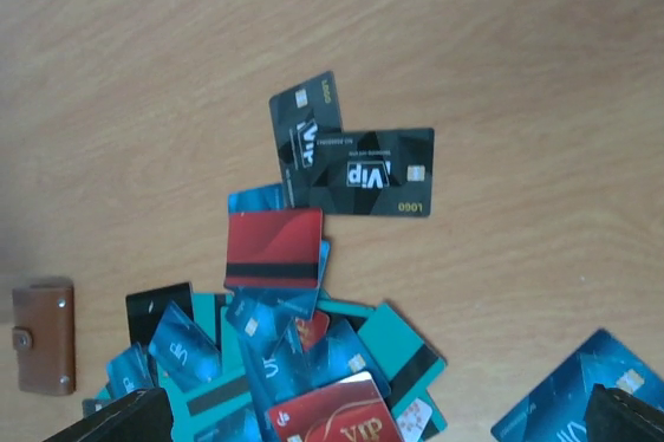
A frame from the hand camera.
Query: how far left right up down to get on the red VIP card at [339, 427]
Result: Slide 2.4 cm left and 16.0 cm down.
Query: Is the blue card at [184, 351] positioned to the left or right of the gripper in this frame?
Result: It's left for the blue card at [184, 351].
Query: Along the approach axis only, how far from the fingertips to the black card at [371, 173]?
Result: 21.3 cm ahead.
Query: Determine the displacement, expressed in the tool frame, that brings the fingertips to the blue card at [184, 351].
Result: Shift 15.4 cm left, 16.4 cm down and 22.4 cm forward.
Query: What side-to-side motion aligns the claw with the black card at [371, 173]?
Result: Maybe 0.5 cm left.
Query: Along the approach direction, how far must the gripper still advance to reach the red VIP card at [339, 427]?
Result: Estimated 14.5 cm.
